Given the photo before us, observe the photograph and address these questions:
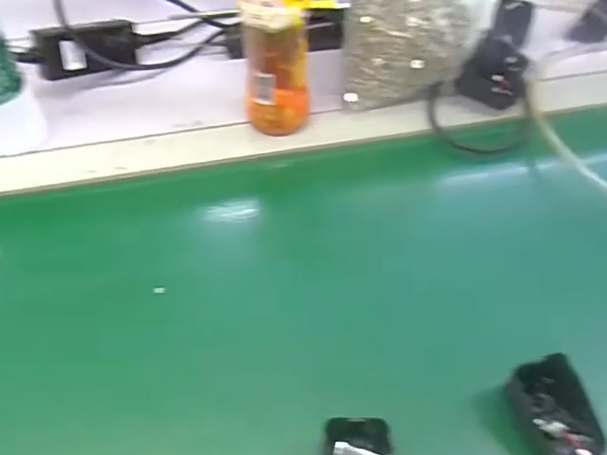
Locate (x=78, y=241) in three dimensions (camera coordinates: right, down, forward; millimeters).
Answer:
(-316, 19, 710)

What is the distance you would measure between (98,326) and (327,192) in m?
0.372

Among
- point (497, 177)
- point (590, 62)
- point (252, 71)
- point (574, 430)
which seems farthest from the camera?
point (590, 62)

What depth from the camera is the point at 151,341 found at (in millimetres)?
723

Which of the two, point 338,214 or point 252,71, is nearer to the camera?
point 252,71

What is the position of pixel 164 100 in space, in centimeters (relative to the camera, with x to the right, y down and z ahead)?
(-16.5, -15.1, 60.8)

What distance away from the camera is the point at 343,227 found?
0.714 metres

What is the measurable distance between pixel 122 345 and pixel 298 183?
1.107 ft

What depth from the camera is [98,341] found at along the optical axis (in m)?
0.701

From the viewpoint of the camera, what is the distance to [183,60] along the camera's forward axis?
2.076 feet

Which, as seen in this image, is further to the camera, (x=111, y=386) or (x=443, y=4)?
(x=111, y=386)

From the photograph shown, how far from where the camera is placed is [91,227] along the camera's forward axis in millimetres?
716

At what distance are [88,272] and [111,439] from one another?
0.756 ft

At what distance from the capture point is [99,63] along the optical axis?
1.910 ft

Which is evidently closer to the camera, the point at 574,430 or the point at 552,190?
the point at 574,430

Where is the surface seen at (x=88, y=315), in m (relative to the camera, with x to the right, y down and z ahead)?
(-0.303, 0.124, 0.709)

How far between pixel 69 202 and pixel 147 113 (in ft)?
0.675

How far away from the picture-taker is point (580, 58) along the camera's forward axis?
0.666 meters

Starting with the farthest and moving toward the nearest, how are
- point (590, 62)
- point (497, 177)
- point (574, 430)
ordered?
point (590, 62), point (497, 177), point (574, 430)

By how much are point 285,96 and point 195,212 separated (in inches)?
11.32

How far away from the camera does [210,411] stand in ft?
2.320

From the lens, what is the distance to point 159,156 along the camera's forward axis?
53.8cm

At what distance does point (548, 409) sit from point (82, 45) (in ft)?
1.829
